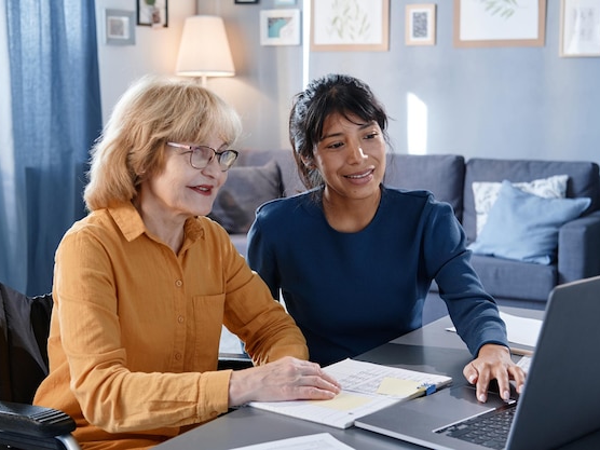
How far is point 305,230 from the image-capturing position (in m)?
2.09

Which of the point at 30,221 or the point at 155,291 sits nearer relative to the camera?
the point at 155,291

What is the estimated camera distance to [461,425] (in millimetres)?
1438

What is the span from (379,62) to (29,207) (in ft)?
7.21

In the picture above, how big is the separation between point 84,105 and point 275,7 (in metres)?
1.53

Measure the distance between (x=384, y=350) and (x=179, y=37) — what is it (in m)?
4.41

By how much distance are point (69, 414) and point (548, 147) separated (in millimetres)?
3913

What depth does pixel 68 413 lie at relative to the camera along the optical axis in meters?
1.72

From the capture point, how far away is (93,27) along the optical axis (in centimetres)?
499

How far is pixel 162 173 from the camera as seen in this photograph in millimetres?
1746

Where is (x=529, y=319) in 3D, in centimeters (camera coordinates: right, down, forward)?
(52, 22, 213)

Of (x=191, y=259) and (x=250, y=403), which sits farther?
(x=191, y=259)

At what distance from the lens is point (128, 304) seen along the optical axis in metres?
1.71

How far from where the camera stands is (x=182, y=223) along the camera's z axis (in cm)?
183

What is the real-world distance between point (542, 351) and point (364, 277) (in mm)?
881

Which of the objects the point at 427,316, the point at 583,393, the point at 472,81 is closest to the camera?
the point at 583,393

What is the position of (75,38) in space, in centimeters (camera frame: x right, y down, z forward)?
(-118, -98, 492)

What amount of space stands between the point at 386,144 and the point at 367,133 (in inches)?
4.5

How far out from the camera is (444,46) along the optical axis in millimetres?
5324

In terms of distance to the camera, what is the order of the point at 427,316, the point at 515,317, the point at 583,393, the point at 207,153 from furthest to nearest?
the point at 427,316
the point at 515,317
the point at 207,153
the point at 583,393

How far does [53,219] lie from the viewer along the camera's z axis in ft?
15.7

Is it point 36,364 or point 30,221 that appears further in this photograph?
point 30,221

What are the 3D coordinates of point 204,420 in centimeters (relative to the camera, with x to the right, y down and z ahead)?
(-16, 32, 154)
